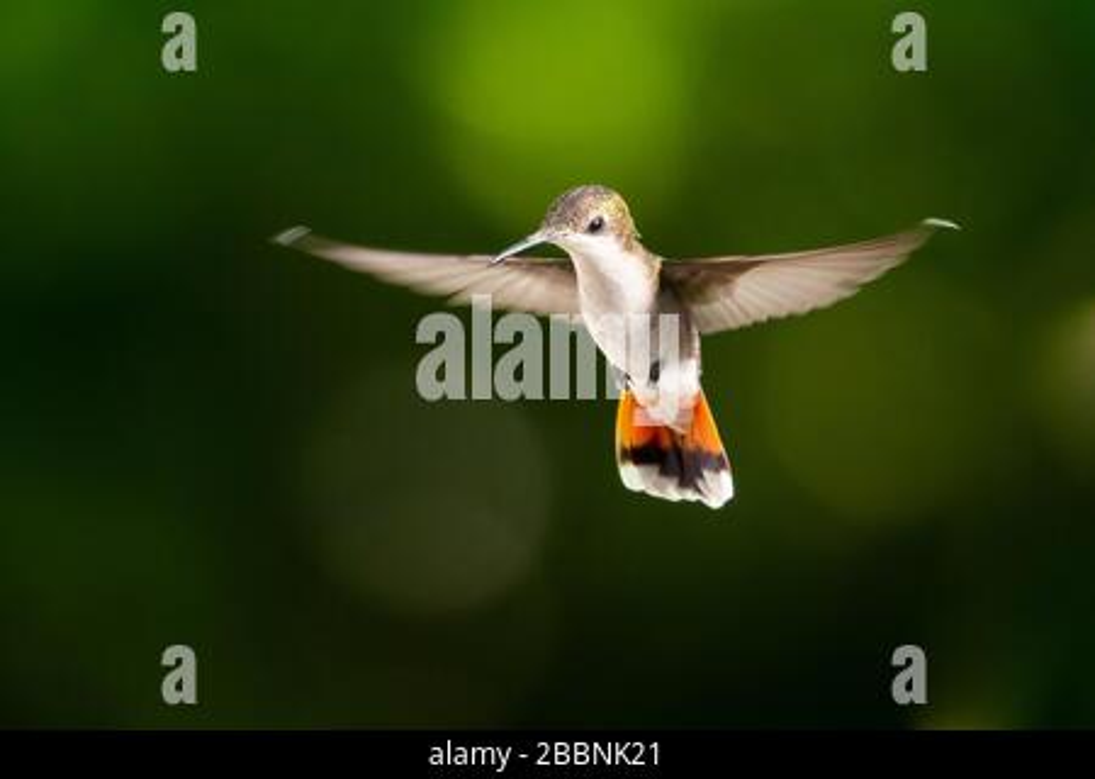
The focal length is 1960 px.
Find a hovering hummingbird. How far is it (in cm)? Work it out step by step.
Position in the image: (638, 298)
Endpoints: (273, 239), (955, 225)
Size in the image = √((955 - 273)² + (239 - 225)²) = 682 px
Actual size ≈ 11.3 cm
Depth = focal length · actual size / size in the image = 1960 · 11.3 / 682 = 32.5 cm
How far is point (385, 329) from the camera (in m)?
0.43
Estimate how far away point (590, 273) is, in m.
0.31
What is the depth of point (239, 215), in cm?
43.0
